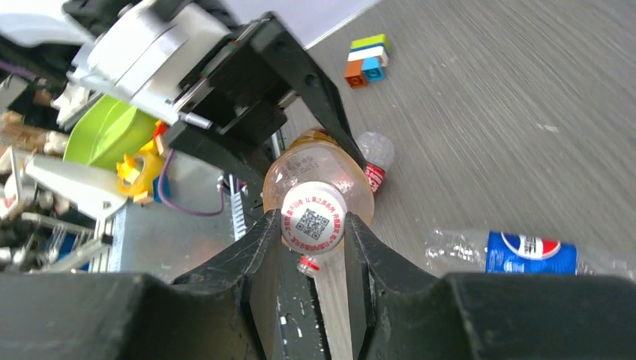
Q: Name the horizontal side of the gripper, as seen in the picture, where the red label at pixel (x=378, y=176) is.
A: right
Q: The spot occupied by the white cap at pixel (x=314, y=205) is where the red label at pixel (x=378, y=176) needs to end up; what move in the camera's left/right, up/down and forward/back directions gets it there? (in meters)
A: left: 0.086, down: 0.017, back: 0.329
